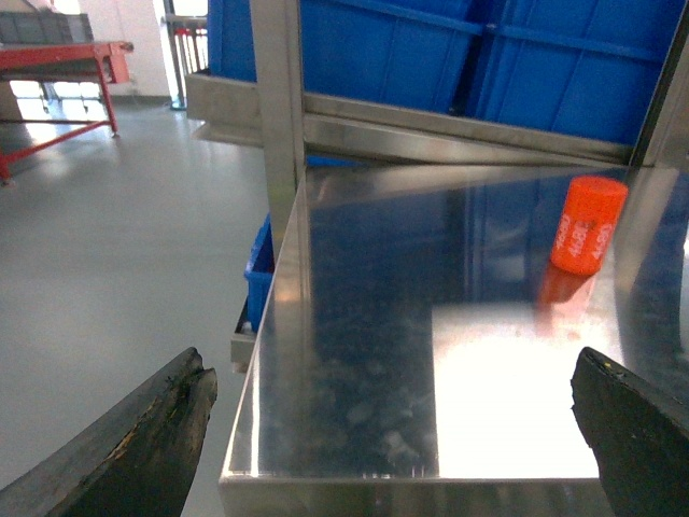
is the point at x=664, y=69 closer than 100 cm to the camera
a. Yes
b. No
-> a
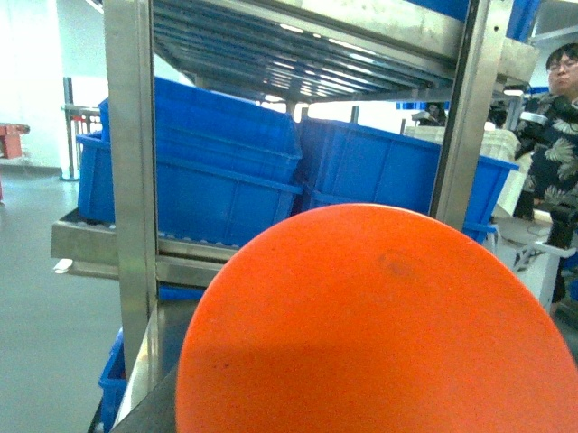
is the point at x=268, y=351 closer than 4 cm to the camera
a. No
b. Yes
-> a
